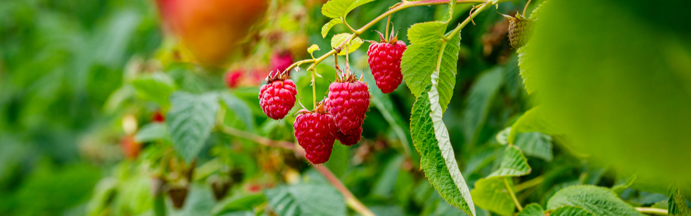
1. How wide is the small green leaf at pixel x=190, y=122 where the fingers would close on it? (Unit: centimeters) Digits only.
3
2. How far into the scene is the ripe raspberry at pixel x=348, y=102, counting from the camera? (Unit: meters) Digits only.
0.19
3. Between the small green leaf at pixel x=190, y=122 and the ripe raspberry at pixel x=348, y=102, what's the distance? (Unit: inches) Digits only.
6
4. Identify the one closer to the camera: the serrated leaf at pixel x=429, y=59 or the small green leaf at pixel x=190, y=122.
serrated leaf
